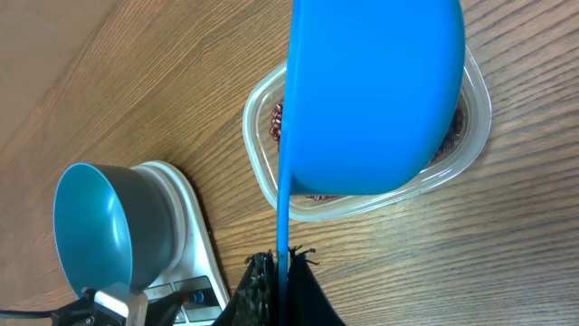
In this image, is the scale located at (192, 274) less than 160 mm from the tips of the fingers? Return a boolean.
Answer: False
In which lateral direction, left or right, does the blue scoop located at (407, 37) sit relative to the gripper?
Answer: Right
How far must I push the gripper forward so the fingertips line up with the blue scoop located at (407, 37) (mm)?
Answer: 11 mm
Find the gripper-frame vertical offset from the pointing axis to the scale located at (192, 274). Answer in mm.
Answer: Down 203 mm
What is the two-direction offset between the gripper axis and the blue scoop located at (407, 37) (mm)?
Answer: Right 31 mm and up 69 mm
